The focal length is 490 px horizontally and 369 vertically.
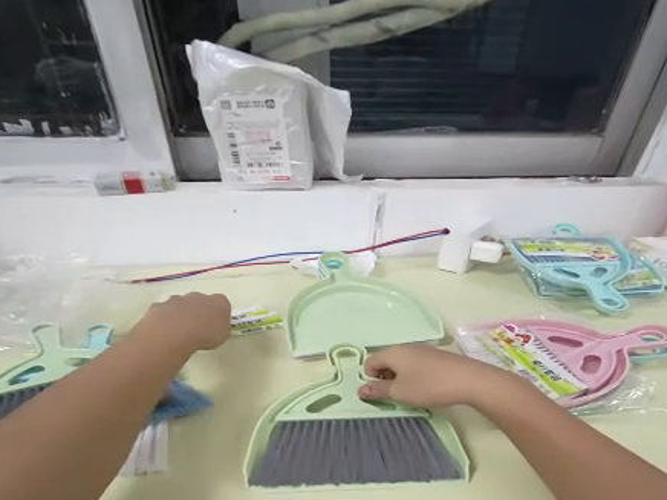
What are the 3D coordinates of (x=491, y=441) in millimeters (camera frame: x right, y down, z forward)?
(135, 212, 369)

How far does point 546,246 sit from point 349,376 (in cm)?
43.2

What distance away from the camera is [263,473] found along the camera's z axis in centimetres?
33.5

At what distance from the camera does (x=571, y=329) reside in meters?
0.499

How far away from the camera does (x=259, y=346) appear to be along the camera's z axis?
58.1 centimetres

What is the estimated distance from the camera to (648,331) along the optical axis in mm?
482

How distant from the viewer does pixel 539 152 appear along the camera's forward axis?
92.2 cm

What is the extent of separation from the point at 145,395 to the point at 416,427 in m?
0.219

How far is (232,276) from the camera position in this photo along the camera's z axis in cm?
74.9

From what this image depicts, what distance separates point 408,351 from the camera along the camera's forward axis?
389mm

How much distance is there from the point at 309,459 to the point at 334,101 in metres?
0.559

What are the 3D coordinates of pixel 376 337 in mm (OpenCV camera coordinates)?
(46, 125, 515)

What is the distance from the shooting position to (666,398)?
44.8 cm

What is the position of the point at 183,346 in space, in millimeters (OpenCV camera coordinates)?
(-125, 105, 394)

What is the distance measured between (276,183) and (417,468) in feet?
1.818

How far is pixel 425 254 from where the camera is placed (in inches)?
32.38
